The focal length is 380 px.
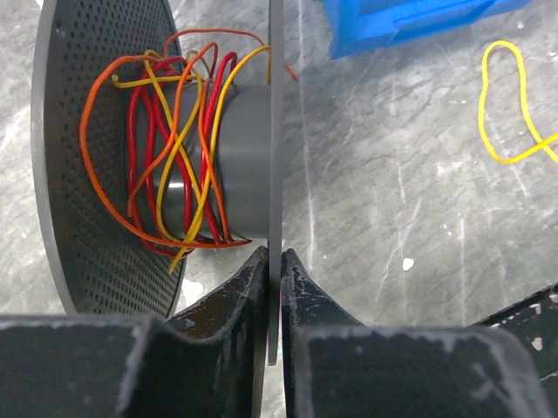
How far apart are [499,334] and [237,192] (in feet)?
0.483

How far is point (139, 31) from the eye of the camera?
18.5cm

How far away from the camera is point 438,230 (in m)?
0.307

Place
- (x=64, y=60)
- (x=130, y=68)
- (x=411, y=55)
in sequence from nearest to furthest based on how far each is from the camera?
(x=64, y=60) < (x=130, y=68) < (x=411, y=55)

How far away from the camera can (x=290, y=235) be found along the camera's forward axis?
30.3 centimetres

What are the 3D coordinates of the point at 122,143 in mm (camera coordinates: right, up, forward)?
(-69, 29, 169)

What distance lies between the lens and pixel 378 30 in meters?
0.244

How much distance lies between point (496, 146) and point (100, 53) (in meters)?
0.295

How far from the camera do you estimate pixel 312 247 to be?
0.304 m

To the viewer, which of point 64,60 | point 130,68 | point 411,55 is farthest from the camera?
point 411,55

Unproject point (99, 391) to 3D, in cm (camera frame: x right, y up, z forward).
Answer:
(-1.5, -1.5, 3.1)

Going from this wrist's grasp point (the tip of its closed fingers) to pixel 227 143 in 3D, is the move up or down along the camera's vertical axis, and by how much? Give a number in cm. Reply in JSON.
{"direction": "up", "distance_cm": 4.8}

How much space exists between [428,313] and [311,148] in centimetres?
16.8

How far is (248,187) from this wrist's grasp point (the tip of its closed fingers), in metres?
0.039

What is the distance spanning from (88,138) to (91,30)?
0.042 m

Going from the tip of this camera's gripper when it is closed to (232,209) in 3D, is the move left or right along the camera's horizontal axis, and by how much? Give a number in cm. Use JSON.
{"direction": "left", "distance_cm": 2.1}

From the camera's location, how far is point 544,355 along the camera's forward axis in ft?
1.029

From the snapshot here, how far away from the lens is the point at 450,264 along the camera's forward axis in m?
0.308

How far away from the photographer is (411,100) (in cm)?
30.2

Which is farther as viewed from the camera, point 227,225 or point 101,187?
point 227,225

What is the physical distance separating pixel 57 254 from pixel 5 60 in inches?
9.55

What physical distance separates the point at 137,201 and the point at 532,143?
31.2 cm

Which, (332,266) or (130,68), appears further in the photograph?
(332,266)

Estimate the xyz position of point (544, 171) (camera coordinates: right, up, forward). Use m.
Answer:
(0.225, 0.031, 0.308)

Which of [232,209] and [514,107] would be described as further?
[514,107]

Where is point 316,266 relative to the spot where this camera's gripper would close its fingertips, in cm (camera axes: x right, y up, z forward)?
(3.2, -2.9, 15.5)

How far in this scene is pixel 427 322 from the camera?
1.016 feet
